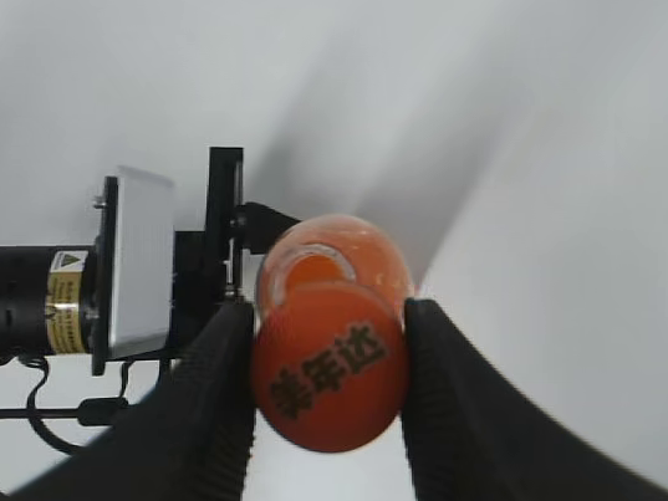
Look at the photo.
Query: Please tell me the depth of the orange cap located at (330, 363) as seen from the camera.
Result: Depth: 10.5 cm.
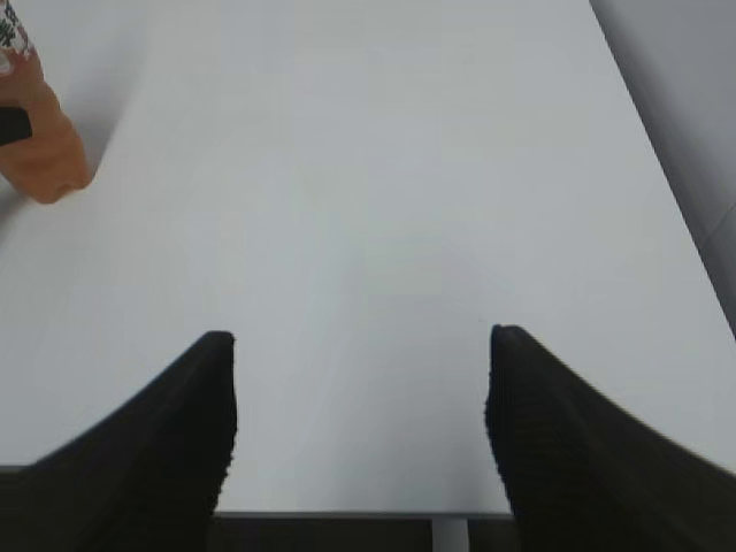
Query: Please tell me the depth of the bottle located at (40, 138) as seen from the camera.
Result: Depth: 41.0 cm.
